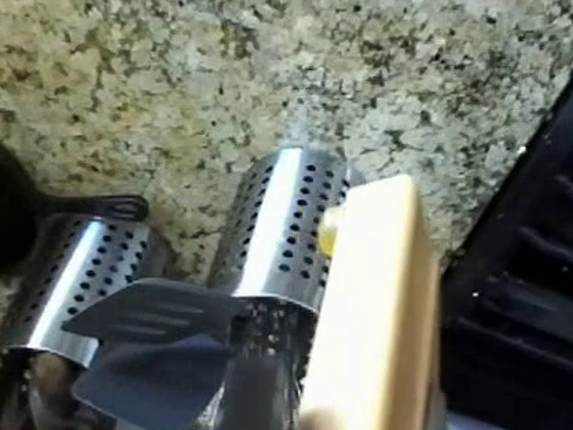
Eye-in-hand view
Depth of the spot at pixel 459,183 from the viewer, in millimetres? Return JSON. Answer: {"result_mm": 825}
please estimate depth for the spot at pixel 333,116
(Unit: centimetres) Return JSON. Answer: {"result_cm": 80.4}
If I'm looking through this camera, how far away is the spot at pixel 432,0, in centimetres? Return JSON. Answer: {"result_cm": 73.3}
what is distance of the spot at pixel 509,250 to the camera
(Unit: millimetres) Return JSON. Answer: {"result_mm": 840}
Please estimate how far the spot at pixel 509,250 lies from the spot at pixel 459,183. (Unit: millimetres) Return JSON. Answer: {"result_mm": 73}
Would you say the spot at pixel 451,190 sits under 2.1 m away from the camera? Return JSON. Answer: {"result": true}
